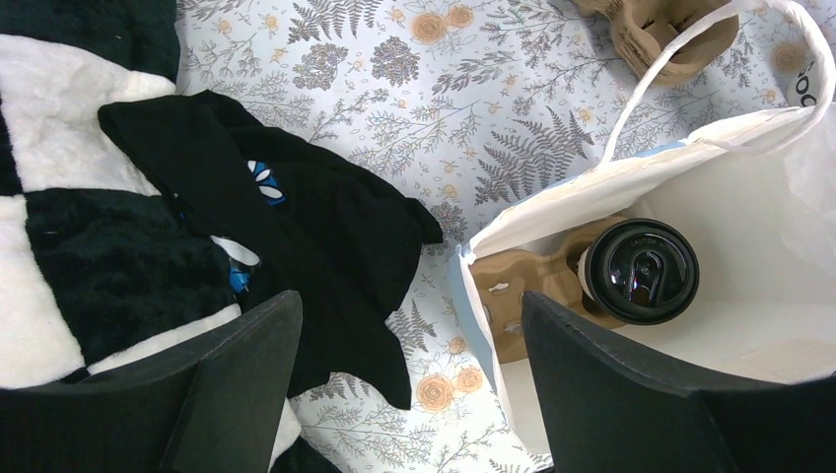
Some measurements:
Q: Give your best guess for how wide the black lid is. Measure in cm. Digits only.
A: 8.7
Q: As seen in the photo, which lies farther from the camera: the black cloth at (335, 236) or the black lid?
A: black cloth
